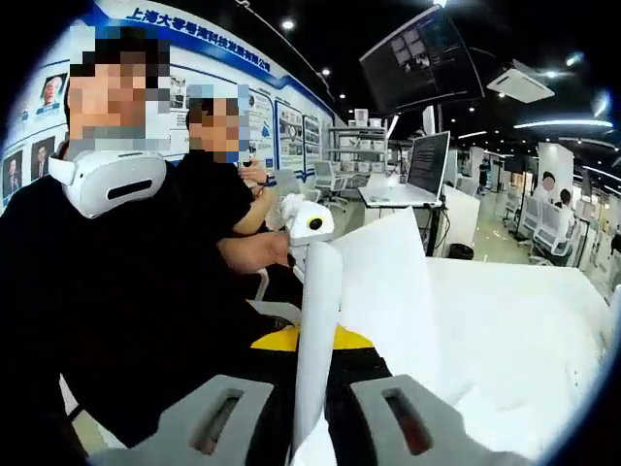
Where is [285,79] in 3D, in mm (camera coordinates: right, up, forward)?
(-387, 2377, 2410)

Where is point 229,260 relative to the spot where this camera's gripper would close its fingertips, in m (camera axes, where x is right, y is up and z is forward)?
(-0.200, -0.001, 0.315)

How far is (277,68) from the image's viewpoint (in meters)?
2.128

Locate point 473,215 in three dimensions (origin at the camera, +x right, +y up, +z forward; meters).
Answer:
(1.547, 0.201, 1.487)

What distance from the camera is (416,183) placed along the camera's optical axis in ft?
2.409

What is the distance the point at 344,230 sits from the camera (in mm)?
2882

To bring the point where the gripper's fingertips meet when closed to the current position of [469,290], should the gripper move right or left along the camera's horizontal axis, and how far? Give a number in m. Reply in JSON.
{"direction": "right", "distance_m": 0.360}

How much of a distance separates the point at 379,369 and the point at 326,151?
198.43 inches

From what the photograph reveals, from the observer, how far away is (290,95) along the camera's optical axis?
2.643 meters

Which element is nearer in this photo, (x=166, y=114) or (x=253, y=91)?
(x=166, y=114)

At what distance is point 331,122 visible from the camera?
4.837 m

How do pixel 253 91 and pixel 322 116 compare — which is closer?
pixel 253 91

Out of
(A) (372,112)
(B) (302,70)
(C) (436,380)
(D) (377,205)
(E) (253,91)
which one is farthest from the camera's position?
(A) (372,112)

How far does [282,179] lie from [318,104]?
8.223 ft

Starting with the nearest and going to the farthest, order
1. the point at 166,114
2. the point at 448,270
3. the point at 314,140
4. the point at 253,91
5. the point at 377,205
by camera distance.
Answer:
the point at 448,270 → the point at 377,205 → the point at 166,114 → the point at 253,91 → the point at 314,140

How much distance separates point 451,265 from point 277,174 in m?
2.417

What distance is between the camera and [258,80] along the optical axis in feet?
6.071

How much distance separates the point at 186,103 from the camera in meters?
1.090

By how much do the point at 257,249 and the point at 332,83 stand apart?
4.421 m

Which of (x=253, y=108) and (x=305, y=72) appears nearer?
(x=253, y=108)

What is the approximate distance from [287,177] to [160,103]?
6.352ft

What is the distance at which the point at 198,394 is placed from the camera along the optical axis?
4.5 centimetres

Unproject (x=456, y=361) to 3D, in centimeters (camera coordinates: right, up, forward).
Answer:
(22.3, -19.3, 21.0)

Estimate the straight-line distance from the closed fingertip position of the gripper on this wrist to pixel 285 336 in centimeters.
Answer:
4.8

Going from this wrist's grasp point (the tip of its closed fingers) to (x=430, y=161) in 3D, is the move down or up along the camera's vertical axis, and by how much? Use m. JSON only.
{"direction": "up", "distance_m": 0.324}

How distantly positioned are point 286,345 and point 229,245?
0.414 m

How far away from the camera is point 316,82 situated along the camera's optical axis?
3177 mm
